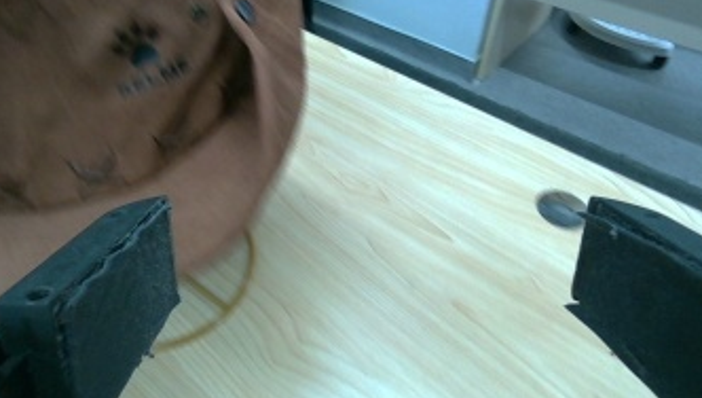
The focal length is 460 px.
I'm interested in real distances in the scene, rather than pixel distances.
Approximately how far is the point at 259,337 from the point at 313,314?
4.7cm

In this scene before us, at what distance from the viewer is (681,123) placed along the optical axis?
1504mm

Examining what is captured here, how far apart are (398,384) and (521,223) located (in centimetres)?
20.1

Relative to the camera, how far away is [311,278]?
39.8 centimetres

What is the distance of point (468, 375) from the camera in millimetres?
349

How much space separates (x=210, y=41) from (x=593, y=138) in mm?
1482

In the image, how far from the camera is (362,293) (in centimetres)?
39.1

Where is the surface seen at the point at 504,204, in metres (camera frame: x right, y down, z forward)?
(0.152, 0.005, 0.463)

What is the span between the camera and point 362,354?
356mm

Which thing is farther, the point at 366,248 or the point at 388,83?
the point at 388,83

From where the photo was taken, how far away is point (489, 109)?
1579mm

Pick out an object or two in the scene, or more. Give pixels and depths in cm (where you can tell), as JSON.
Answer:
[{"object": "thin yellow wire ring", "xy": [227, 297]}, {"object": "small round grey disc", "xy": [561, 208], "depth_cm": 46.2}]

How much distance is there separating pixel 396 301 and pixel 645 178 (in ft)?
4.090

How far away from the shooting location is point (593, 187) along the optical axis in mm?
484

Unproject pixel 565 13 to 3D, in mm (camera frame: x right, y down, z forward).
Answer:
(925, -799, 1983)

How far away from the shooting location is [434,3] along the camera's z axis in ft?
4.972

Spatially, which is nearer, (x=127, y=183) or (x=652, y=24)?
(x=127, y=183)

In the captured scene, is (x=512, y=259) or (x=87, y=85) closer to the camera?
(x=87, y=85)
